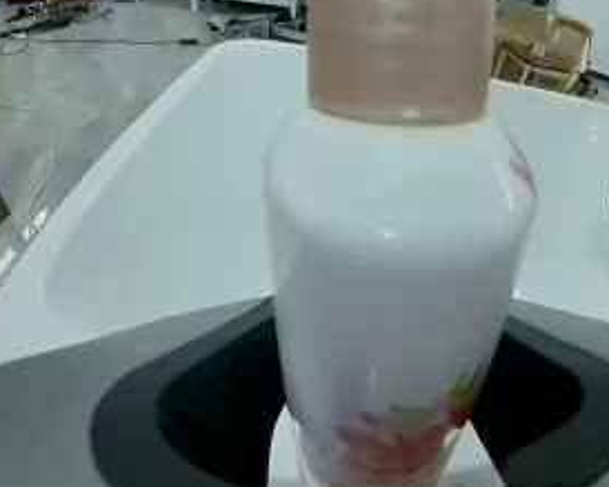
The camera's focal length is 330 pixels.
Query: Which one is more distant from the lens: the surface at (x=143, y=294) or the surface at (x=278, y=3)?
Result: the surface at (x=278, y=3)
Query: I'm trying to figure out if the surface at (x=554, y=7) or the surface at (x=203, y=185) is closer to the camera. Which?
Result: the surface at (x=203, y=185)
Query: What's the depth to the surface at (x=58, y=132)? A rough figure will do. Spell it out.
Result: one hundred twenty-eight centimetres
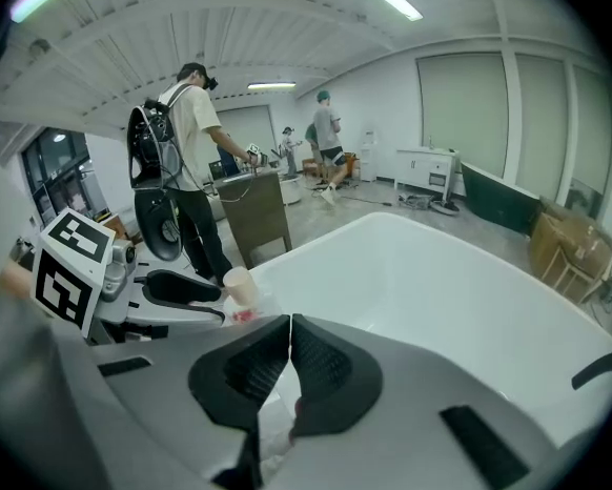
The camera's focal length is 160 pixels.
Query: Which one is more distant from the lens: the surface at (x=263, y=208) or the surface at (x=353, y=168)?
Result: the surface at (x=353, y=168)
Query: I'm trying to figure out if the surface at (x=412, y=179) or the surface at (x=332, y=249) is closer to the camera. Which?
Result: the surface at (x=332, y=249)
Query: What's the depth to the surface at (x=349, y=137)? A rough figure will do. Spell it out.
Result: three hundred fifty centimetres
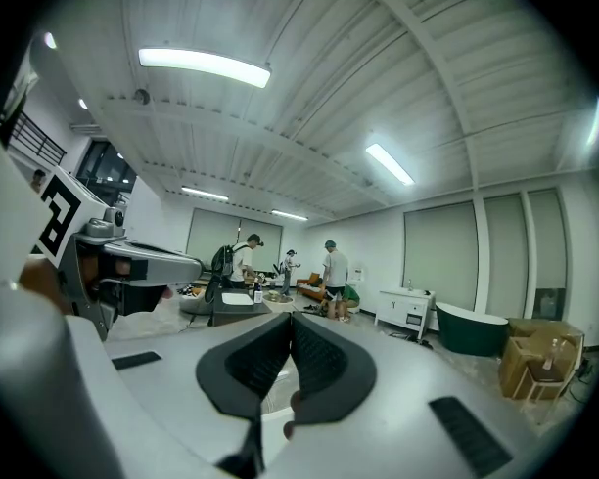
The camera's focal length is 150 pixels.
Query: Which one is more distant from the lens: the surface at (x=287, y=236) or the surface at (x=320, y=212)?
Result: the surface at (x=287, y=236)
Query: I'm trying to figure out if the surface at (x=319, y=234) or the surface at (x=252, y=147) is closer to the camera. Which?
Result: the surface at (x=252, y=147)
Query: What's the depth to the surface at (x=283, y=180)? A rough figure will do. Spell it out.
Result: three hundred six centimetres
